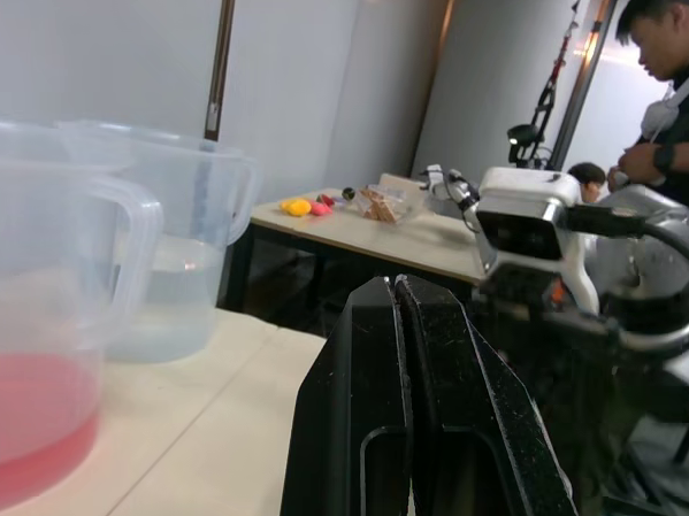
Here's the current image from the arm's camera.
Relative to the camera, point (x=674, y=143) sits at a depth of 37.2 inches.
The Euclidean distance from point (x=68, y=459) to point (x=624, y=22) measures 50.9 inches.
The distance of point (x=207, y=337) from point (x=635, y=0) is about 45.3 inches.
